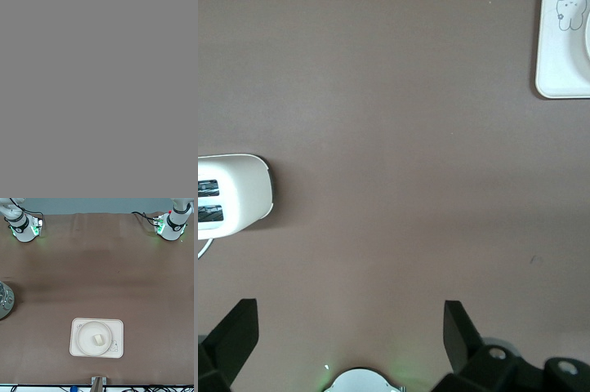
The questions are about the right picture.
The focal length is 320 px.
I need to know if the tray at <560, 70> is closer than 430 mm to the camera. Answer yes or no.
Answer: no
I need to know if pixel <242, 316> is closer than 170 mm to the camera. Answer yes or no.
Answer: yes
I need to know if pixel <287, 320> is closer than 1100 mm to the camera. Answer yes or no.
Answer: yes
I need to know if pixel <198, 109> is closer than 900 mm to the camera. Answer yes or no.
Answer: yes
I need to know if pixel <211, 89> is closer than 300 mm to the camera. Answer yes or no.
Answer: no
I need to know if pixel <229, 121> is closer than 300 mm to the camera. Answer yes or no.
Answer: no
